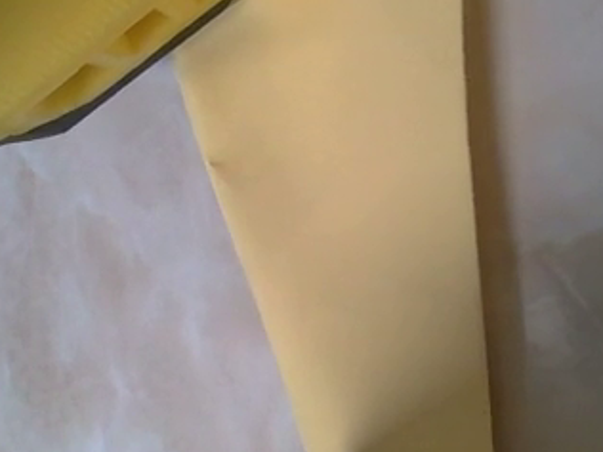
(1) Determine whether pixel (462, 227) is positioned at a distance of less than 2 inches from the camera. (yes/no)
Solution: No
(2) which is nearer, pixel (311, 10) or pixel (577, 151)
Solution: Pixel (577, 151)
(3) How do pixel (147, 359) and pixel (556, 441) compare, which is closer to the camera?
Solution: Pixel (556, 441)
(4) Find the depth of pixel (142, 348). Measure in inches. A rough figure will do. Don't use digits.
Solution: Six inches
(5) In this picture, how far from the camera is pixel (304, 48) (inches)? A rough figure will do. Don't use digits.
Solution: Four inches
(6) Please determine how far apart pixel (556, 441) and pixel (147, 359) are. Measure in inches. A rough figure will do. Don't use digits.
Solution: Three inches
